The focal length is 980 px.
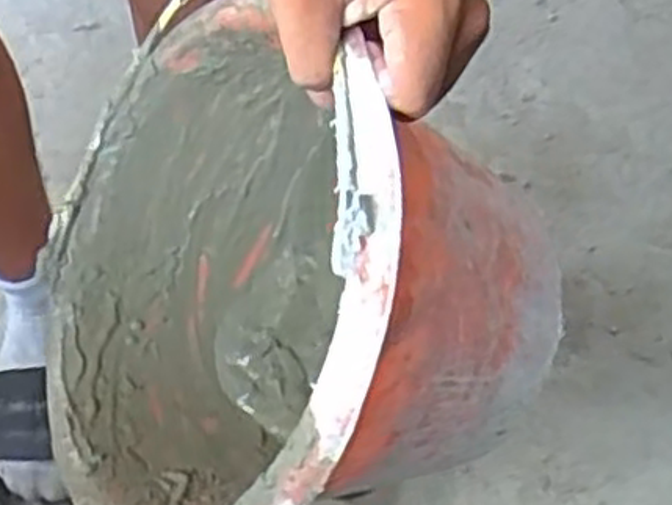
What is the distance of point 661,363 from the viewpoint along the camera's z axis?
3.424 feet

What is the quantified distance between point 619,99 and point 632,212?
172 mm

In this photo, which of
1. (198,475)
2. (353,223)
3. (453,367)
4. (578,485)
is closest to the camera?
(353,223)

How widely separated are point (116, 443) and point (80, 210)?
0.137 meters

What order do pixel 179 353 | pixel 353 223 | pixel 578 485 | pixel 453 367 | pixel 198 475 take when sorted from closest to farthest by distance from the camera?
pixel 353 223, pixel 453 367, pixel 198 475, pixel 179 353, pixel 578 485

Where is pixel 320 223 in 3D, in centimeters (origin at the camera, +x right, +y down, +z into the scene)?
(-1.0, -1.9, 65.1)

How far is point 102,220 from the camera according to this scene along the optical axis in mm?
603

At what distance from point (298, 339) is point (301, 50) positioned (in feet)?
0.845

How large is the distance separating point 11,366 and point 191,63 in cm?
56.2

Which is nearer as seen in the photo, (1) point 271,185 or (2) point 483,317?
(2) point 483,317

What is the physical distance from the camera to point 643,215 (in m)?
1.116

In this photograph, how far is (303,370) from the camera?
626mm

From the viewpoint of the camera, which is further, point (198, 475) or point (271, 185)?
point (271, 185)

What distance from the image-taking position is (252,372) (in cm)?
62.2

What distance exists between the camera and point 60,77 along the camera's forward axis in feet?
4.240

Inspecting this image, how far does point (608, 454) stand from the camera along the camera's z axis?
3.268ft

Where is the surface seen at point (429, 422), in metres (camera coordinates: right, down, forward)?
(0.047, 0.084, 0.490)

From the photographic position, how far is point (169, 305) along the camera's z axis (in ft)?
2.046

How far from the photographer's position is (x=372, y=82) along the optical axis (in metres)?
0.410

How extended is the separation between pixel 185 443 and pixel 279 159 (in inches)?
7.02

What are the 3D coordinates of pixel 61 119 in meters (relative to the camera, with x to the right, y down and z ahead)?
(-0.344, -0.168, 1.282)

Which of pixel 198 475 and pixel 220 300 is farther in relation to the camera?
pixel 220 300

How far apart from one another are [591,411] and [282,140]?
560 millimetres
